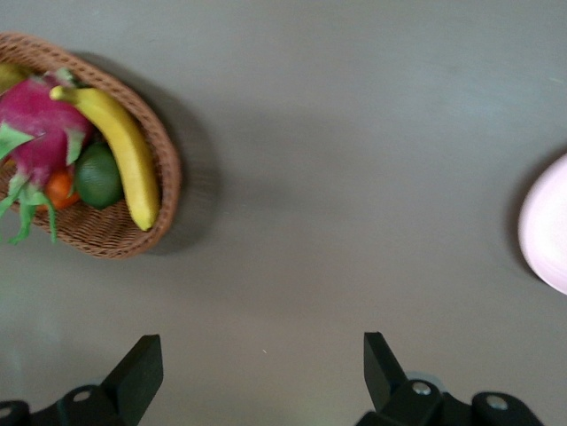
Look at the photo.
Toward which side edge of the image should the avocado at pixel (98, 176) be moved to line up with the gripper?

Right.

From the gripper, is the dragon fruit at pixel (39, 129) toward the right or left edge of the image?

Left.

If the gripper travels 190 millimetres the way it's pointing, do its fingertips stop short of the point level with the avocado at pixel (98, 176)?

Yes.

